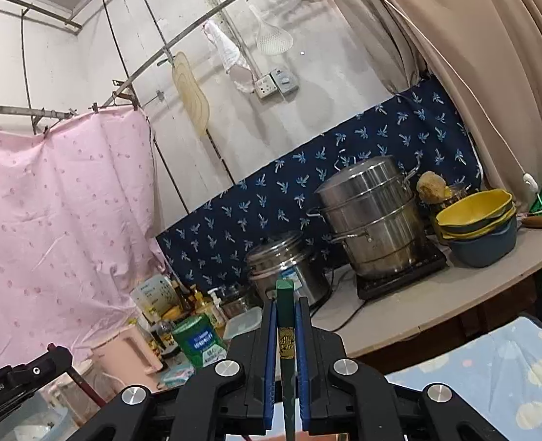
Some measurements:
What's the camera's distance to the point at (162, 146)? In centimetres, please. Number only.
143.6

What's the camera's distance to the point at (462, 187)? In centimetres, please. Number only.
89.6

What's the camera's distance to the point at (153, 176)? In centimetres, please. Number only.
143.0

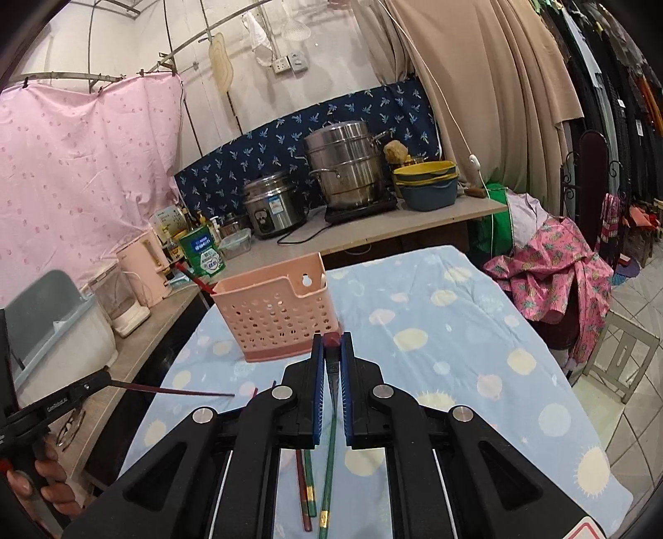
What's the camera's distance to the point at (266, 126)? In centimetres, please. Number only.
109.2

What's the camera's distance to the point at (178, 141)? In centimetres, please. Number only.
118.6

What's the camera's distance to the point at (414, 122)? In centimetres, please. Number only.
98.9

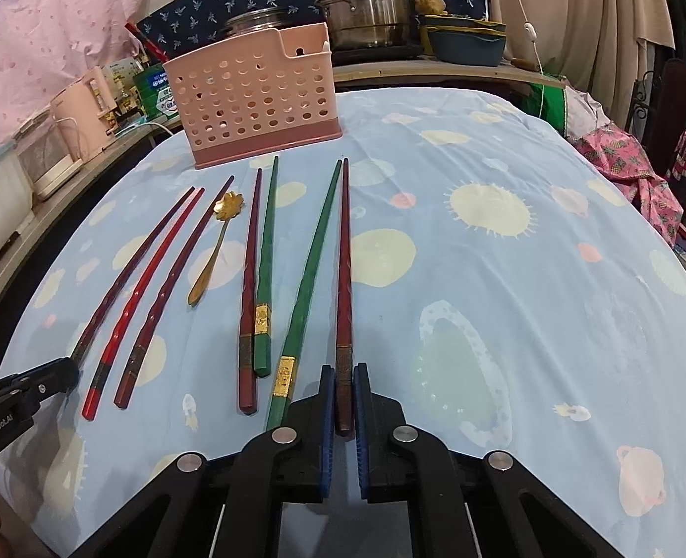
What's the camera's distance to the point at (453, 379)? In centimetres, please. Number only.
12.0

What's the camera's distance to the point at (245, 290)? In centimetres, please. Number only.
17.2

What's the camera's distance to the point at (349, 453)? In centimetres, please. Number only.
10.5

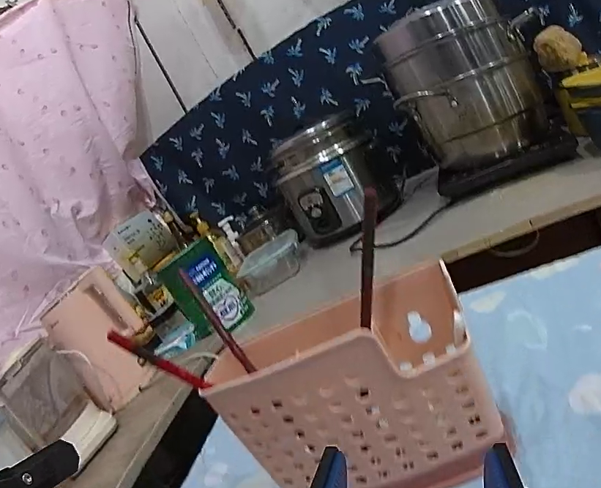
What's the camera's distance to the point at (485, 107)? In centimetres, please. Number only.
74.1

What's the camera's distance to the point at (133, 20)? In centimetres, please. Number only.
135.7

What's the camera's distance to the point at (490, 412)? In centimetres, please. Number only.
26.7

